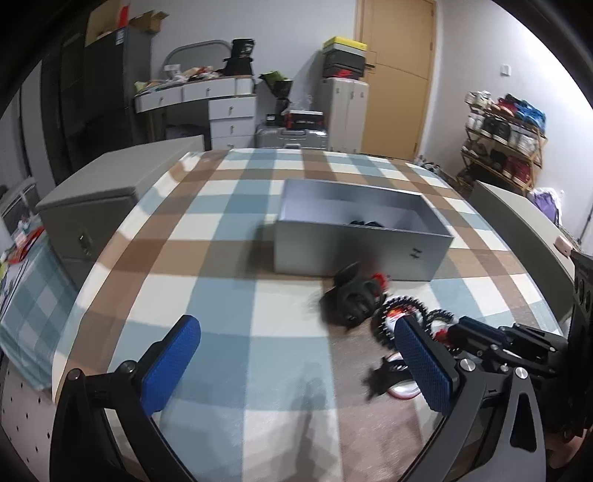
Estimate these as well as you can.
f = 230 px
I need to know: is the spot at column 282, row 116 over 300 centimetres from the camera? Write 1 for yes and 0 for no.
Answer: 0
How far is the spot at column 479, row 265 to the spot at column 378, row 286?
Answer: Roughly 21.3 centimetres
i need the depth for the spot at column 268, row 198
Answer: Roughly 35.4 centimetres
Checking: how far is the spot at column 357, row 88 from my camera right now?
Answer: Roughly 128.4 centimetres
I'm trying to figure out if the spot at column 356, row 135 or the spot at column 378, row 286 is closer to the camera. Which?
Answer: The spot at column 378, row 286
